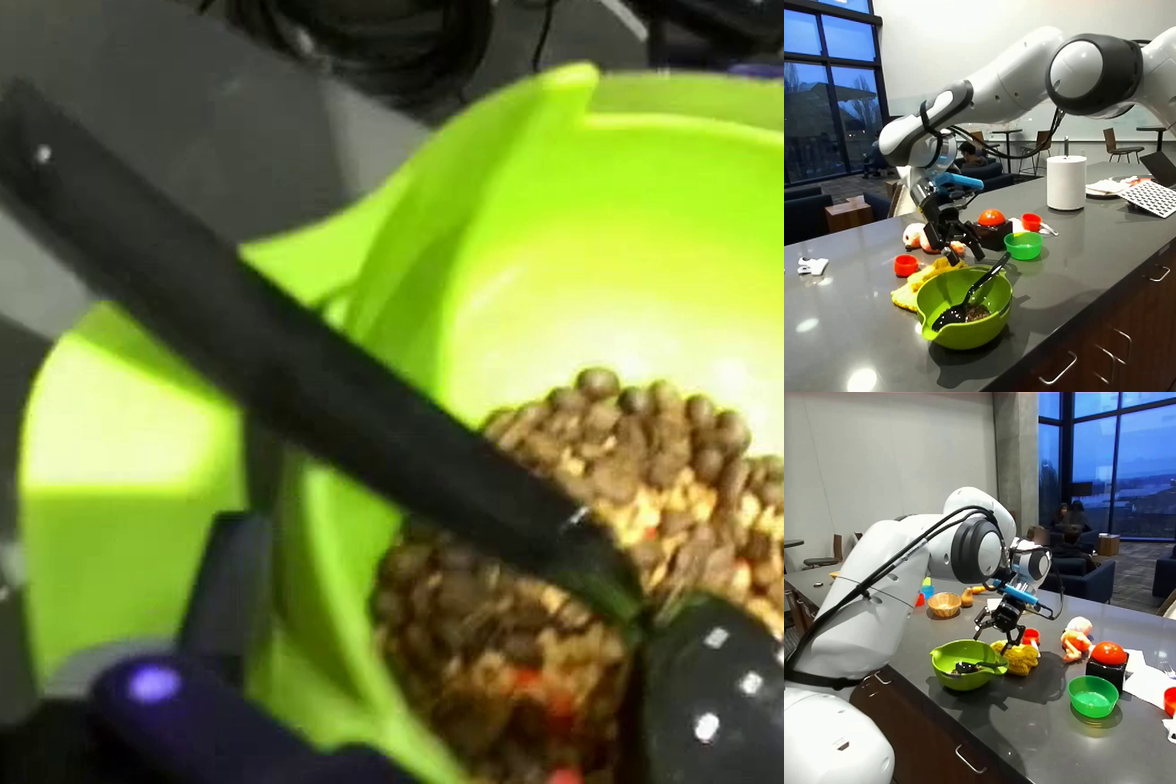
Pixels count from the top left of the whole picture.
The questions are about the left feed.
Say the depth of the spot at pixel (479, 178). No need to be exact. Approximately 24 centimetres.
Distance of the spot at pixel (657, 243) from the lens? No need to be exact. Approximately 26 centimetres.
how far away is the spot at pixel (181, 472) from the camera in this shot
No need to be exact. Approximately 18 centimetres.
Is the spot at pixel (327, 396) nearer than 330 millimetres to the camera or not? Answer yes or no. Yes.
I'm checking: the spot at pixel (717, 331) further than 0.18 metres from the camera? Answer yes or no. Yes.
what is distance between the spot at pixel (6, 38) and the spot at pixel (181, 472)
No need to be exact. Approximately 17 centimetres.
